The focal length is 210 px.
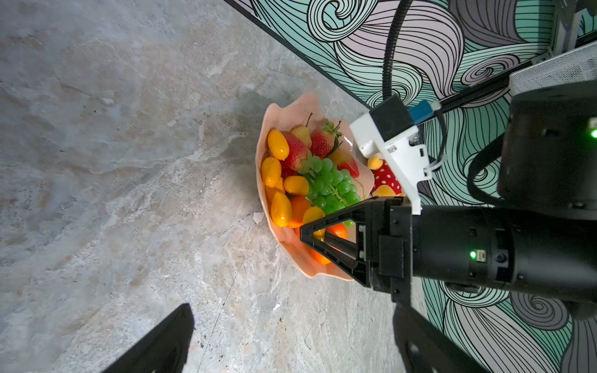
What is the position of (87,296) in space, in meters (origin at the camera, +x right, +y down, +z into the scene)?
(-0.162, 0.076, 0.163)

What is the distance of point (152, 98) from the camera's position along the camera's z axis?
22.4 centimetres

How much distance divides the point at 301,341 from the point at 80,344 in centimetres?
23.2

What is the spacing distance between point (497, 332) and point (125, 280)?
821mm

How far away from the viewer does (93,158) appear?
182mm

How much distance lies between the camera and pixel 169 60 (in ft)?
0.802

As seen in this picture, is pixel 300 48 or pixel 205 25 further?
pixel 300 48

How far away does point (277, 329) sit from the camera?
0.878ft

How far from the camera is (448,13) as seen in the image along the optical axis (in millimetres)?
421

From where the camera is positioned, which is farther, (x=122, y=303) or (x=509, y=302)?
(x=509, y=302)

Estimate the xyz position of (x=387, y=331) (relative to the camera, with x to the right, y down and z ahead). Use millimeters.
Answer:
(196, 273, 438)

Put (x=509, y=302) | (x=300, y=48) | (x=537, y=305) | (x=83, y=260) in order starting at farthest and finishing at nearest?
(x=509, y=302) > (x=537, y=305) > (x=300, y=48) > (x=83, y=260)

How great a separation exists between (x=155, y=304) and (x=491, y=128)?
835 millimetres

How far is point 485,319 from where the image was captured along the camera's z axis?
566 millimetres

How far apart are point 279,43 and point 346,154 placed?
23.5 cm

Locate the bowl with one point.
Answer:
[263, 181]

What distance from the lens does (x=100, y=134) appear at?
0.188m

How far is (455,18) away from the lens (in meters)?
0.432
